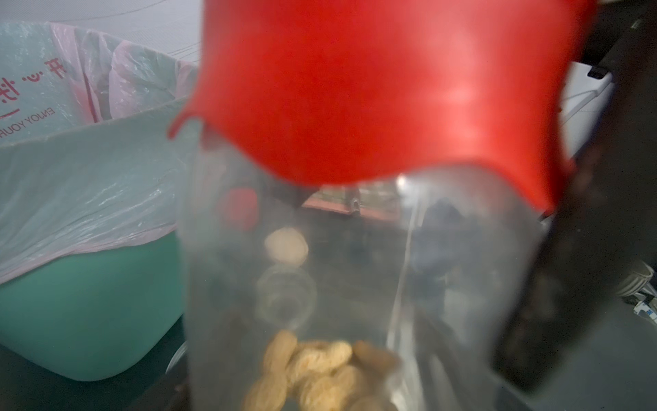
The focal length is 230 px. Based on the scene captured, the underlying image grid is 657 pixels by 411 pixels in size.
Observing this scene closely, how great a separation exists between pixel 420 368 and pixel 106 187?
183 millimetres

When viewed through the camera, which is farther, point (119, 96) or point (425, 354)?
point (119, 96)

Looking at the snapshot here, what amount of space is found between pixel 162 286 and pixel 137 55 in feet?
0.732

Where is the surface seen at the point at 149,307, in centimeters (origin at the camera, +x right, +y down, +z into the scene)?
(-17.1, 10.0, 22.5)

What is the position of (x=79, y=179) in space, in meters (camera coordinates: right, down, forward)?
(-0.131, -0.009, 0.123)

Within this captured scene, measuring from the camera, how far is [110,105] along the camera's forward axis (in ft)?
0.814

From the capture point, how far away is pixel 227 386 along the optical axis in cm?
7.8

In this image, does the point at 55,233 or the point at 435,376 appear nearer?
the point at 435,376

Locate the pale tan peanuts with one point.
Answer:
(313, 366)

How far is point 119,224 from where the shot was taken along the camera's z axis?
146 mm

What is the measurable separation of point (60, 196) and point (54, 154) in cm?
2.2

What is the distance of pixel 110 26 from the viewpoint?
1.598 ft

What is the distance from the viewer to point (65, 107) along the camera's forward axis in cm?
24.7

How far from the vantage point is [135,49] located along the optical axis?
23.8 centimetres

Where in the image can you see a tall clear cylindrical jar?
[301, 266]

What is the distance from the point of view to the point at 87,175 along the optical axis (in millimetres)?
125

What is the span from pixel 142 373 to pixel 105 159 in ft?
0.798

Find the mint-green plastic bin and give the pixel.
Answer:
[89, 312]

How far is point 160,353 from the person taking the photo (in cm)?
26.5

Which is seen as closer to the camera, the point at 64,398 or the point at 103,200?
the point at 103,200
